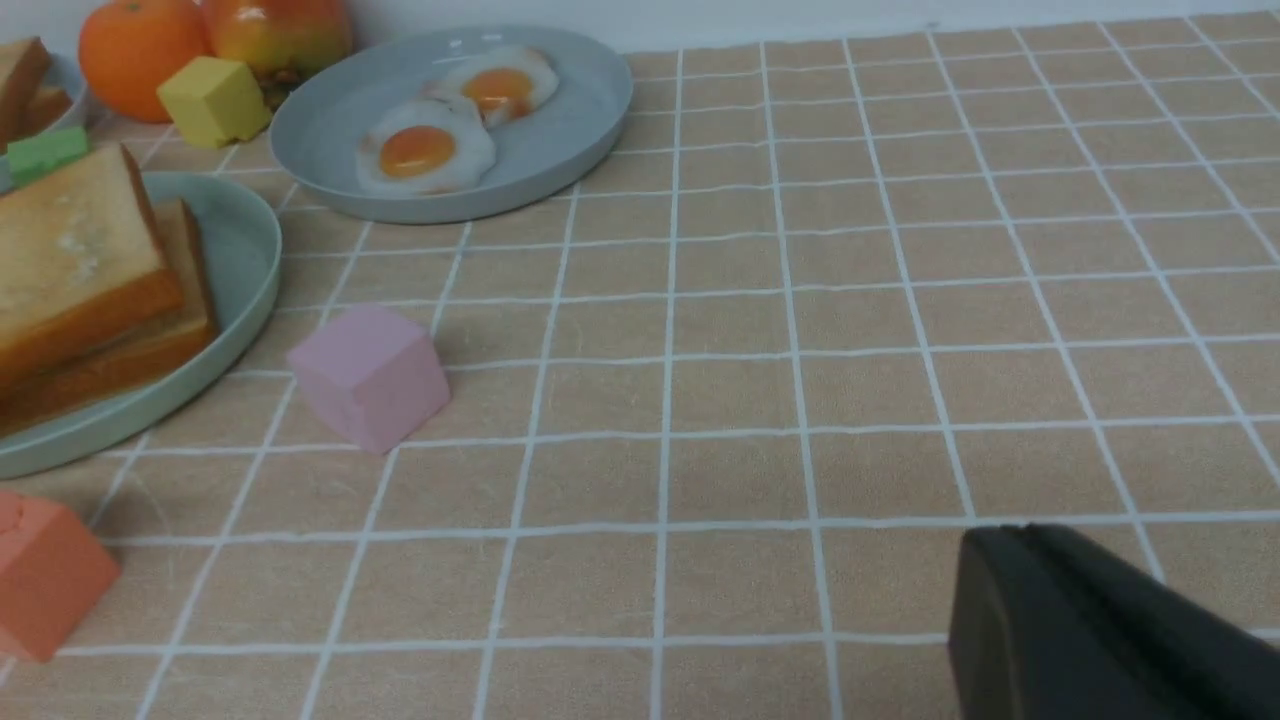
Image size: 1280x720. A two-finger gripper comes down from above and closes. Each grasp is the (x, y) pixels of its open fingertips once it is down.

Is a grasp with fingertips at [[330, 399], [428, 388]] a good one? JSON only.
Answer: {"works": false, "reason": "too_narrow"}

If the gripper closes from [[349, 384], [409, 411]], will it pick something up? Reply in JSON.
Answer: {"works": false, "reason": "too_narrow"}

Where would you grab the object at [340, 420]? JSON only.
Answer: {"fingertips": [[273, 404], [486, 383]]}

